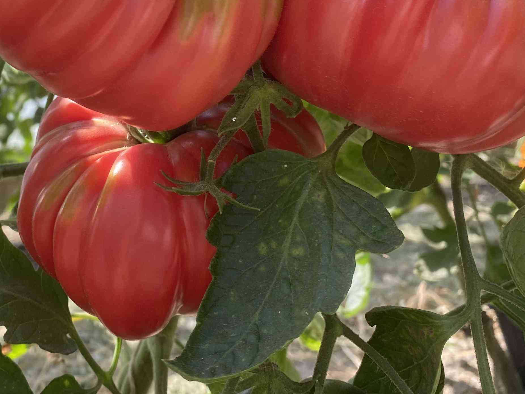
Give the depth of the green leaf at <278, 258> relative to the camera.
35.1 cm
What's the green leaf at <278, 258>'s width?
4.6 cm
